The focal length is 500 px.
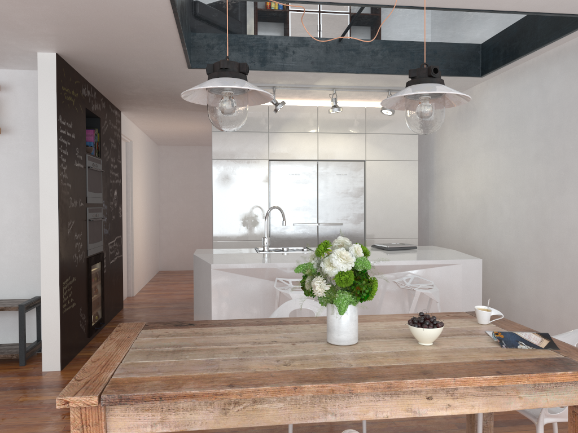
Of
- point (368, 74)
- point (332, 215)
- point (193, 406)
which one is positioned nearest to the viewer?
point (193, 406)

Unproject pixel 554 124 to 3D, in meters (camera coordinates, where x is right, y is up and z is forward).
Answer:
(2.04, 0.71, 3.85)

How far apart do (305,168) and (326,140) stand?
40 centimetres

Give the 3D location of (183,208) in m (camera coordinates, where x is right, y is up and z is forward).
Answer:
(-2.13, 0.16, 10.07)

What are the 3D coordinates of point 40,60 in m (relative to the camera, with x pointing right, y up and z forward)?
(-1.93, 1.22, 3.90)

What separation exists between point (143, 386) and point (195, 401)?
18cm

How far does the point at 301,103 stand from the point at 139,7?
2996 millimetres

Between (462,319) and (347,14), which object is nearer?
(462,319)

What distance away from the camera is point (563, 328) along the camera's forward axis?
12.4ft

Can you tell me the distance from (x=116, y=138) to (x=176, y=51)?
2.52m

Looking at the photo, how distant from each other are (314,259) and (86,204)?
3366mm

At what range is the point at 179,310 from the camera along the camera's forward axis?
20.4 feet

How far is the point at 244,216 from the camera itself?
5.64 metres

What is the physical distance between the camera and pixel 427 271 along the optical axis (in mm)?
3943

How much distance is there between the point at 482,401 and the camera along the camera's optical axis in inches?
67.9

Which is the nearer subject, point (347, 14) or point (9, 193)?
point (347, 14)

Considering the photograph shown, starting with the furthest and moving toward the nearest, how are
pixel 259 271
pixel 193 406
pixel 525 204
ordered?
pixel 525 204, pixel 259 271, pixel 193 406

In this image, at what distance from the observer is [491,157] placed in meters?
4.76

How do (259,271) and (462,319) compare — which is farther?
(259,271)

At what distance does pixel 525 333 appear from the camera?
6.86 feet

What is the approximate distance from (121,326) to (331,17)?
2899 mm

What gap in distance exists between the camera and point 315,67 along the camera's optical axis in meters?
4.47

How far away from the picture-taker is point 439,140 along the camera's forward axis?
5.89m
